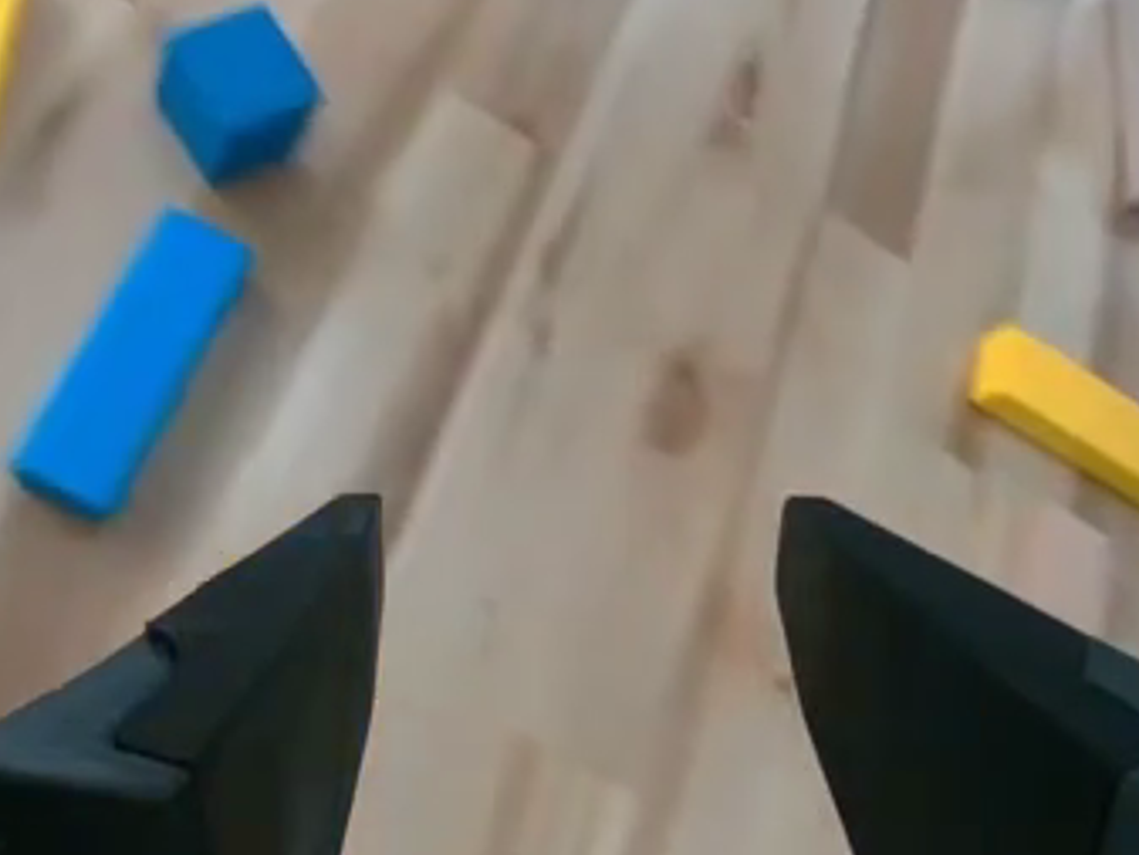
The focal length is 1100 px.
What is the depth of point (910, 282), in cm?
39.0
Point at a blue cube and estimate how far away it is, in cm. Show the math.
Position in the image: (234, 92)
Edges: (204, 26), (273, 165)
Size in pixels = √((273 - 204)² + (165 - 26)²) = 155 px
Physical size ≈ 3.9 cm
Distance = focal length × physical size / size in pixels = 1100 × 3.9 / 155 = 27.7 cm
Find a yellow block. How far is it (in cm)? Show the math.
Position in the image: (1039, 390)
Edges: (1062, 459), (1107, 387)
Size in pixels = √((1107 - 1062)² + (459 - 387)²) = 85 px
Physical size ≈ 3.1 cm
Distance = focal length × physical size / size in pixels = 1100 × 3.1 / 85 = 40.1 cm
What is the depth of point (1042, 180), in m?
0.44
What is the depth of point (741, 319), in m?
0.35
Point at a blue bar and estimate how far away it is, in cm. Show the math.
Position in the image: (136, 363)
Edges: (57, 501), (210, 227)
Size in pixels = √((210 - 57)² + (501 - 227)²) = 314 px
Physical size ≈ 7.6 cm
Distance = focal length × physical size / size in pixels = 1100 × 7.6 / 314 = 26.6 cm
